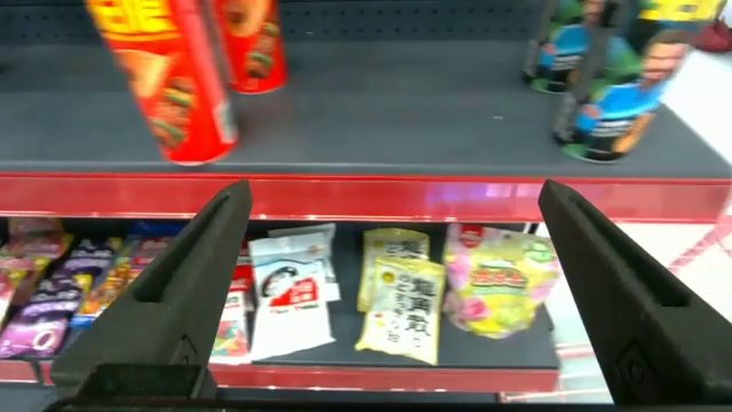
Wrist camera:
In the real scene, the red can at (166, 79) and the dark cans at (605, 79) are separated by 32.1 cm, point to point.
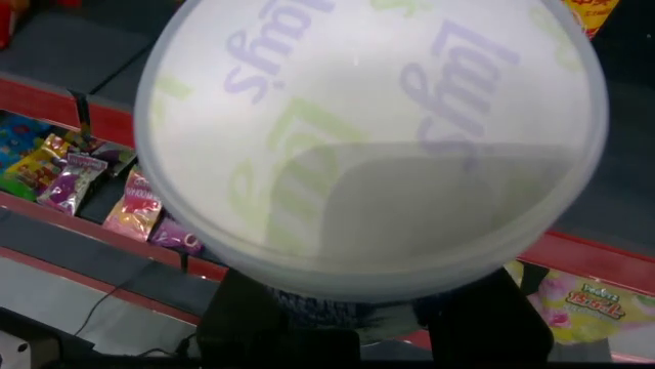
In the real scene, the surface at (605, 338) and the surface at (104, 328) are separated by 123.3 cm, point to point.
